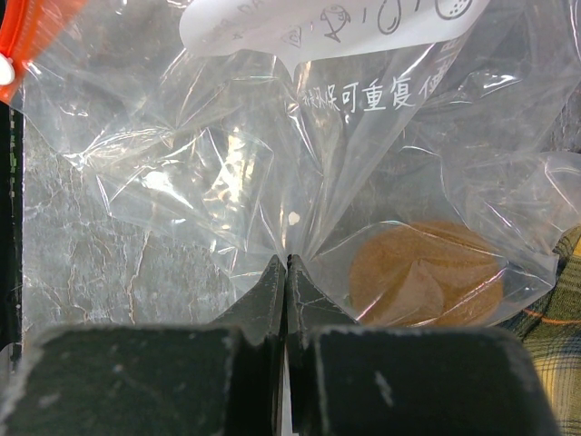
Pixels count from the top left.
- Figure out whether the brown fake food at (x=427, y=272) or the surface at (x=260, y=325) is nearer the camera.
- The surface at (x=260, y=325).
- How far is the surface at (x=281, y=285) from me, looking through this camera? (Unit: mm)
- 108mm.
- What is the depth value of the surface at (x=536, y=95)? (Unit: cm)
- 17.5cm.
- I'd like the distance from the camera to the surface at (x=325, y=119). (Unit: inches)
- 7.0in.
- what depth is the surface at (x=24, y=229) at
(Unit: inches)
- 7.8in.
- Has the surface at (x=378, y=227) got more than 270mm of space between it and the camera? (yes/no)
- No.
